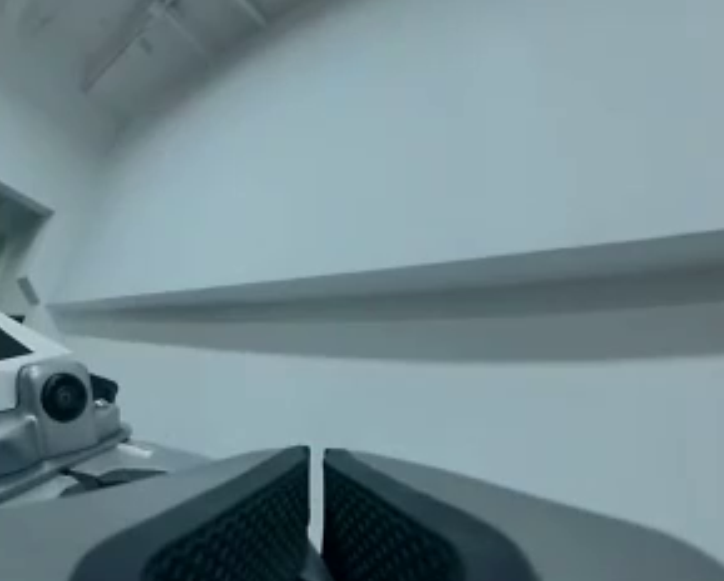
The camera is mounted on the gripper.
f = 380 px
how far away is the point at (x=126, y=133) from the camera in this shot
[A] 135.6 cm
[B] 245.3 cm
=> [B] 245.3 cm
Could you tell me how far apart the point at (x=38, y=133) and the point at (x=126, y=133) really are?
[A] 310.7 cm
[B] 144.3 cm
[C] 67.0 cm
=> [C] 67.0 cm
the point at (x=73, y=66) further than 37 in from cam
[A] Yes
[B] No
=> [A] Yes
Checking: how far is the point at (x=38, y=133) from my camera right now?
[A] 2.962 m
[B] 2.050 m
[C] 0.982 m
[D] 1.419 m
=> [B] 2.050 m
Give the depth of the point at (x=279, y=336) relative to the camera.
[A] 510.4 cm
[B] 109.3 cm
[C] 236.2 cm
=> [B] 109.3 cm
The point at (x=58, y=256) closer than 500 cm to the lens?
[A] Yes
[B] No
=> [A] Yes
